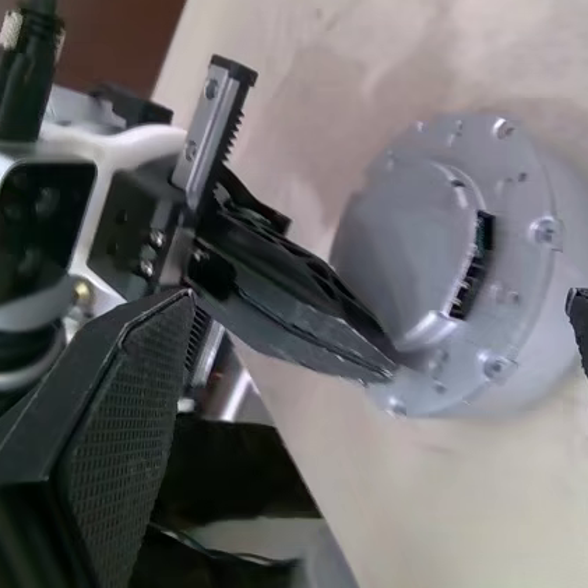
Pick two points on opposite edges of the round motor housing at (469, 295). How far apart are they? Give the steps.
Physical size: about 8.3 cm
Opposite edges: (464, 115), (473, 414)
Size in pixels = sqrt((473 - 464)^2 + (414 - 115)^2) = 299 px
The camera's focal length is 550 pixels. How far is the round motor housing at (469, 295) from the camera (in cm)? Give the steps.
Distance = focal length * physical size / size in pixels = 550 * 8.3 / 299 = 15.3 cm
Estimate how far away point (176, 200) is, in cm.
15.3
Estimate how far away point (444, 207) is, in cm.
14.9
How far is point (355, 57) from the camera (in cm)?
29.0
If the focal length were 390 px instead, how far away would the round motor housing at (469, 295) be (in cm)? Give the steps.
Distance = focal length * physical size / size in pixels = 390 * 8.3 / 299 = 10.8 cm
